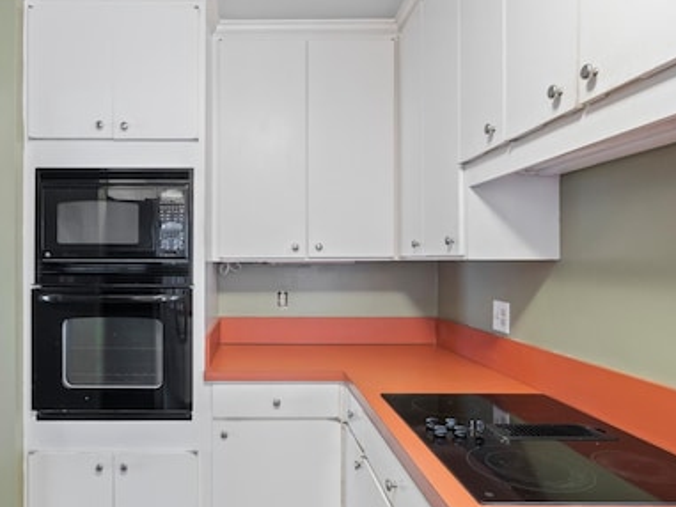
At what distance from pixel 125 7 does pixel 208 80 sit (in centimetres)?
43

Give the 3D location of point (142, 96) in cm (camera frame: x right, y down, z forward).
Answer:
(-77, -62, 214)

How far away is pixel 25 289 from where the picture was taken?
205 cm

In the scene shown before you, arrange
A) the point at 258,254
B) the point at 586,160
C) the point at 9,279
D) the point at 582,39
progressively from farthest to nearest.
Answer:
the point at 258,254 → the point at 9,279 → the point at 586,160 → the point at 582,39

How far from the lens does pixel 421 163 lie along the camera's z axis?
2266 millimetres

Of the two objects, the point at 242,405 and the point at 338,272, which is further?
the point at 338,272

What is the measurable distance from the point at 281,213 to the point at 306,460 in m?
1.05

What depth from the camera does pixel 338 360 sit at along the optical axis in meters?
2.46

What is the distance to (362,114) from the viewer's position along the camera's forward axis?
2587 mm

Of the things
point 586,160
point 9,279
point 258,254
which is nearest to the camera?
point 586,160

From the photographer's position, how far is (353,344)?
2.85m

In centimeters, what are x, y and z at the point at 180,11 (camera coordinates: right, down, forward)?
(-63, -96, 216)

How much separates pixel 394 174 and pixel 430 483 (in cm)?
167

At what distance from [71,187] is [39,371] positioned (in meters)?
0.73

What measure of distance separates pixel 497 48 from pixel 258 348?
173cm

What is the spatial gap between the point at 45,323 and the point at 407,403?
4.49ft

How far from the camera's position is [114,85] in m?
2.12

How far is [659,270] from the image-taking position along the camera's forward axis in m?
1.46

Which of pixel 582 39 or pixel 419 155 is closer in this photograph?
pixel 582 39

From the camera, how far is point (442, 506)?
3.50 feet

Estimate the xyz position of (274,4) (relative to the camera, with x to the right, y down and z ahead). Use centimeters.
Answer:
(-27, -105, 235)

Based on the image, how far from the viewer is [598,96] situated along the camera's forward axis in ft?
3.70

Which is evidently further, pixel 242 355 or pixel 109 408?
pixel 242 355
